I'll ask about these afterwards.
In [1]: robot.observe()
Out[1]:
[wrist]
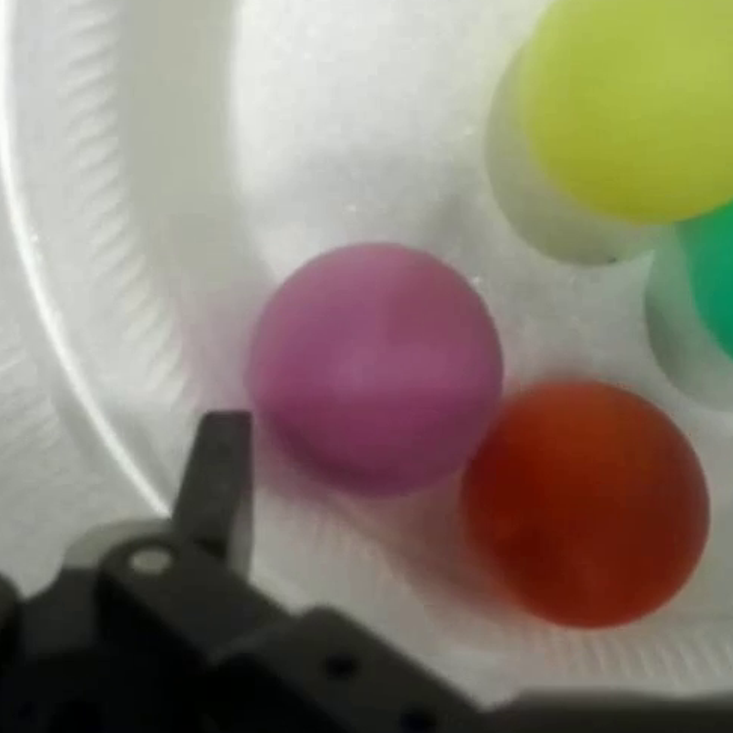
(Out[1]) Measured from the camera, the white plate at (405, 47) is 18.1 cm away.
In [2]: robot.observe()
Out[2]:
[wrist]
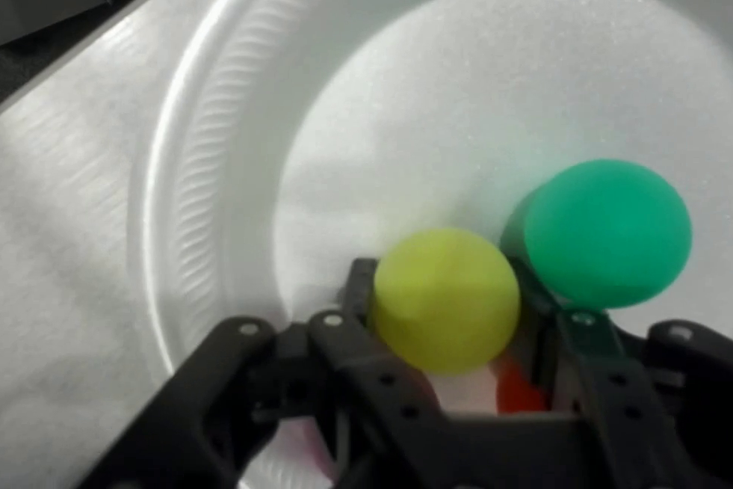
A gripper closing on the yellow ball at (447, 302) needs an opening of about 3.9 cm.
